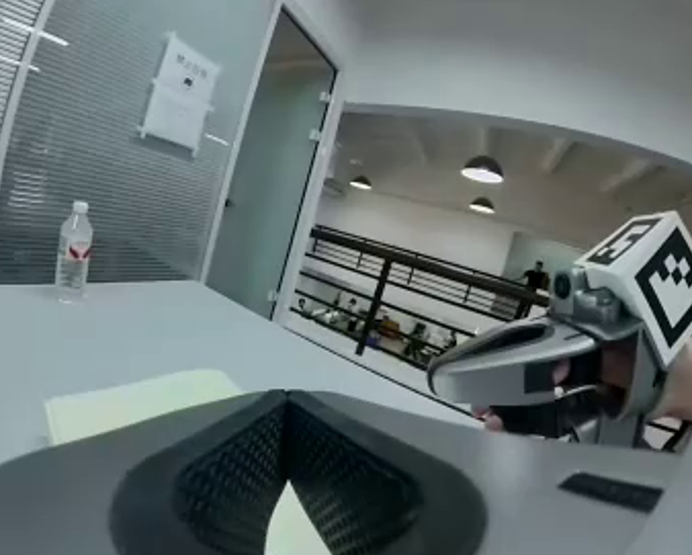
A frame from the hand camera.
point (406,211) distance from viewpoint (feet) ... 18.4
far object point (78,156) vs point (62,324) ... point (78,156)
distance camera to point (33,383) (feet) ... 0.9
lens-to-point (164,248) distance (feet) ... 4.3
point (375,179) camera distance (feet) ... 18.1
distance camera to point (187,257) (feet) ... 4.8
